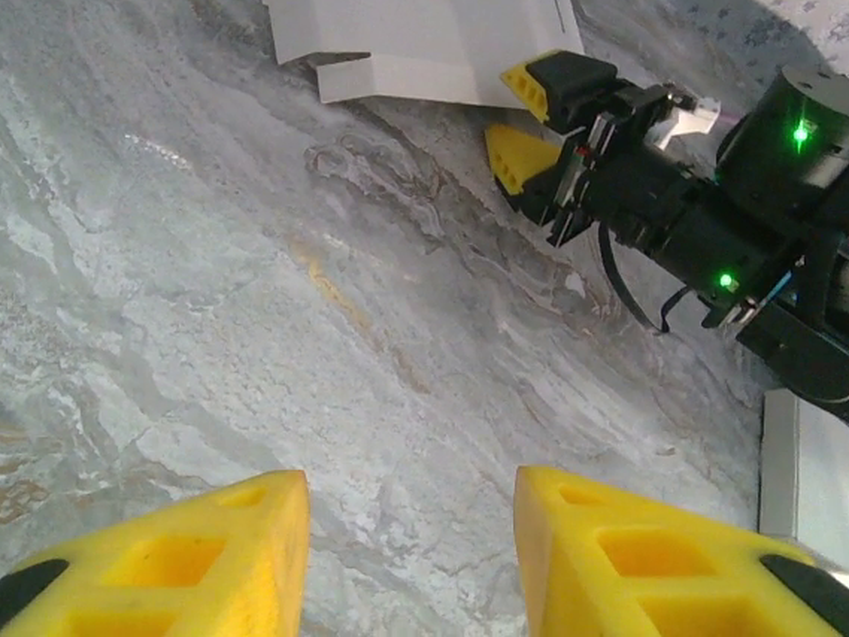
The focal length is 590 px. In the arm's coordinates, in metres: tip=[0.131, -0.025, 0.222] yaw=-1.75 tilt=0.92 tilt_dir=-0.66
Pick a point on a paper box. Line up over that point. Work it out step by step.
Paper box: pixel (409, 3)
Going straight down, the gripper lands at: (166, 489)
Gap right in the image ≈ 0.111 m
Gap up in the image ≈ 0.308 m
Image right, in the arm's axes = (cos(yaw), sin(yaw)) = (cos(-1.75), sin(-1.75)) = (-0.178, -0.984)
Image up, in the arm's axes = (-sin(yaw), cos(yaw)) = (0.984, -0.178)
Move = gap right × image right + gap up × image up = 0.111 × (-0.178, -0.984) + 0.308 × (0.984, -0.178) = (0.283, -0.164) m
Target = tip + move = (0.131, -0.025) + (0.283, -0.164) = (0.414, -0.189) m
Distance to move = √(0.283² + (-0.164)²) = 0.327 m
Lined up to begin with (within 0.02 m)? 0.327 ≥ 0.02, so no
